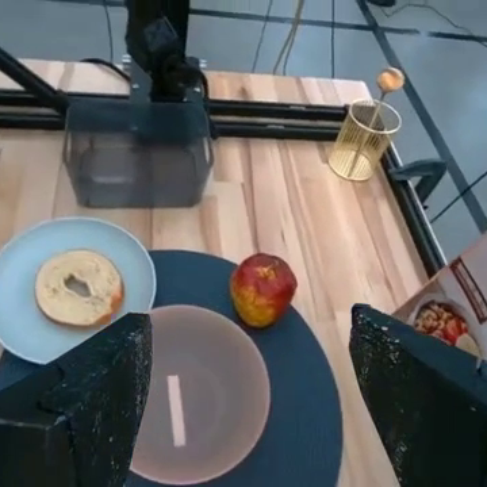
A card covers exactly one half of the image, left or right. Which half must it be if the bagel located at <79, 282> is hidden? left
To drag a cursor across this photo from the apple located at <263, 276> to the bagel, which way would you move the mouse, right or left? left
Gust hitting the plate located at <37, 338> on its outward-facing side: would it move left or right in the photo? right
